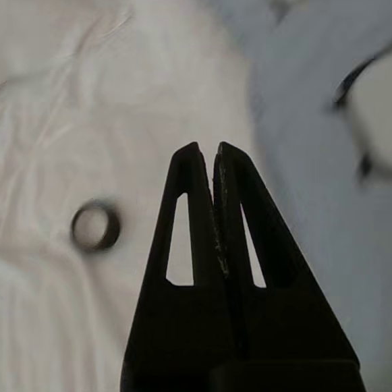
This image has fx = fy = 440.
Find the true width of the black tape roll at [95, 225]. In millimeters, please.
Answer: My estimate is 58 mm.
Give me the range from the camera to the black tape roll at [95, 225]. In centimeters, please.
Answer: I'd say 47.1 cm.
